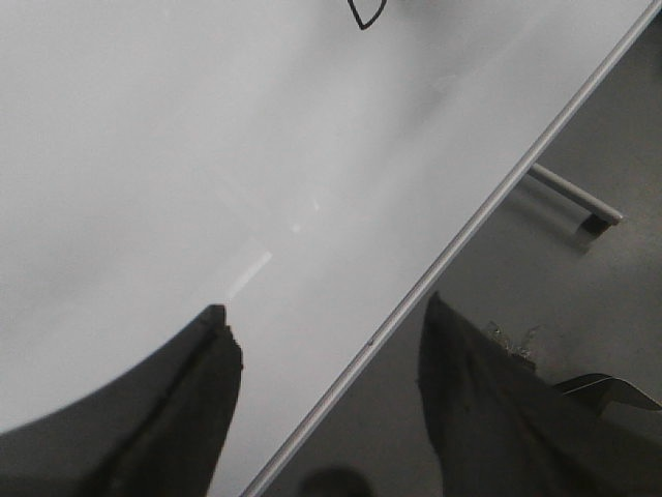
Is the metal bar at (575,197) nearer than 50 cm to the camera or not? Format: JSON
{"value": false}
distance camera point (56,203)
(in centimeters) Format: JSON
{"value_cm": 27.1}
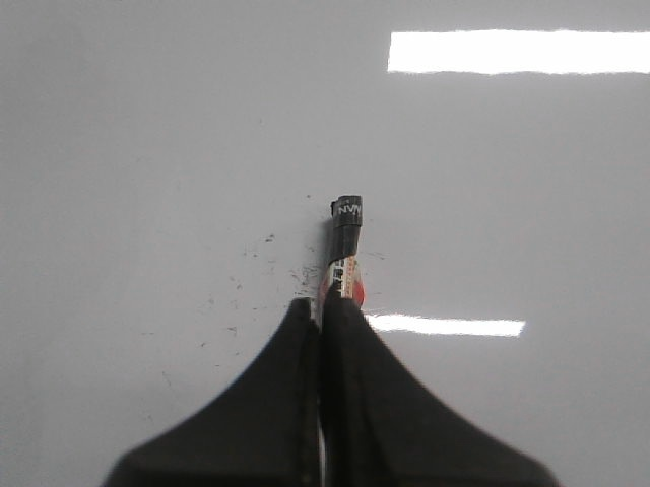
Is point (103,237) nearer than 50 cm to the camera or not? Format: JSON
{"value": true}
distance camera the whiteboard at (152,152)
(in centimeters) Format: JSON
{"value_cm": 36.4}
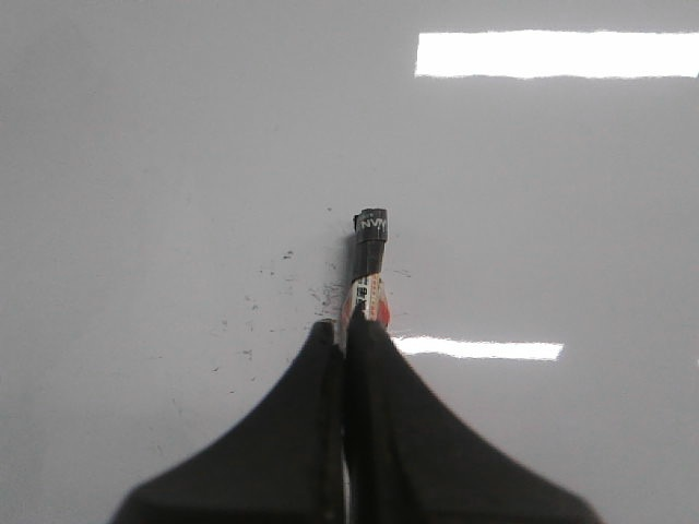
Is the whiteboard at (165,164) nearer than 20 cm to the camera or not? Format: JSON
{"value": false}
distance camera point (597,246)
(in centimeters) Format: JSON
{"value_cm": 35.6}
